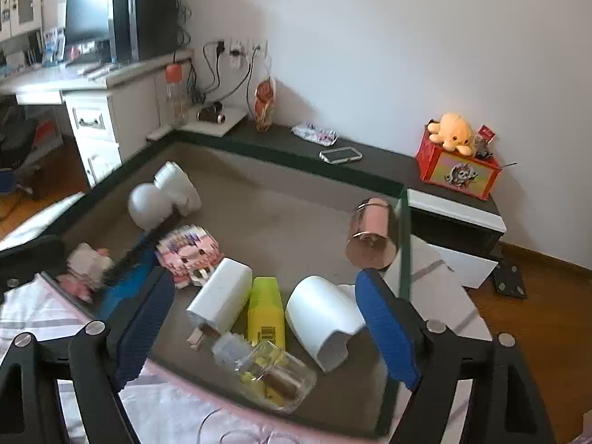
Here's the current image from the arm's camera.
the white cup/the yellow marker closer to camera ... The white cup.
the white charger block measured width ... 3.1 cm.
measured distance the white cup at [322, 316] to the copper tin at [373, 234] ... 9.5 cm.
the white charger block-the copper tin closer to camera ... The white charger block.
